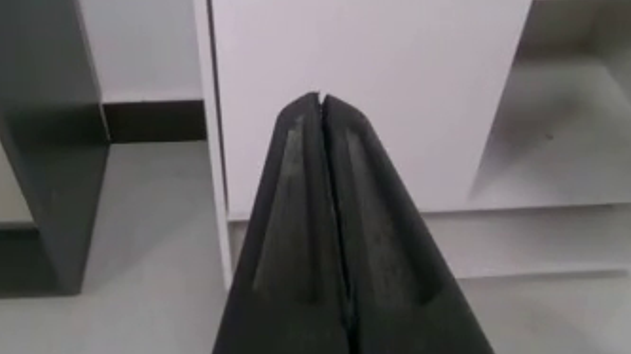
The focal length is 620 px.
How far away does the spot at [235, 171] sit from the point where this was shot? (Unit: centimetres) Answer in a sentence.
The spot at [235, 171] sits 50.7 centimetres from the camera.

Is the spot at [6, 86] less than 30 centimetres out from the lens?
No.

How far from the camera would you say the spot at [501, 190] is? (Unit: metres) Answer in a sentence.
Seen from the camera, the spot at [501, 190] lies at a depth of 0.588 metres.

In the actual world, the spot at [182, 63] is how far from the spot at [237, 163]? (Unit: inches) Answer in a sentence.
A straight line from the spot at [182, 63] to the spot at [237, 163] would be 10.1 inches long.

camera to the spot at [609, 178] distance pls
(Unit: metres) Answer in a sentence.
The range from the camera to the spot at [609, 178] is 0.601 metres.

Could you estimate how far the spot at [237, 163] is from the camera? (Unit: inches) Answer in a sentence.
Relative to the camera, the spot at [237, 163] sits at a depth of 19.8 inches.

